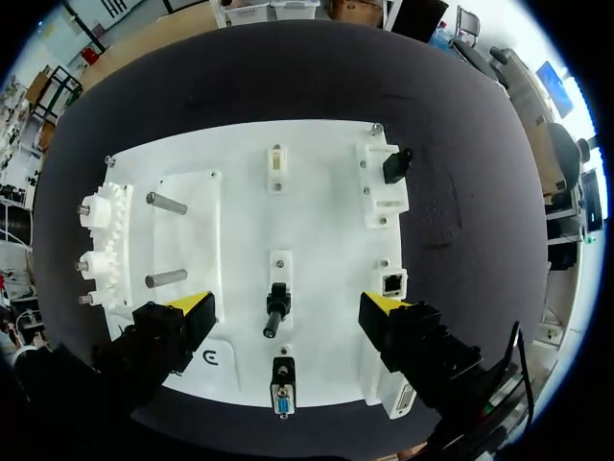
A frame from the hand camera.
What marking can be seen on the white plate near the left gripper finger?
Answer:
A dark curved, letter-like symbol
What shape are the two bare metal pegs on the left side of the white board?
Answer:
Cylindrical rods
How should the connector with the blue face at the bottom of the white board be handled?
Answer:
Grip it by its outer body and avoid touching or bending the contacts in its blue face.
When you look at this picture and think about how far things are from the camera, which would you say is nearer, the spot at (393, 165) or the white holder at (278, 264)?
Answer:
The spot at (393, 165)
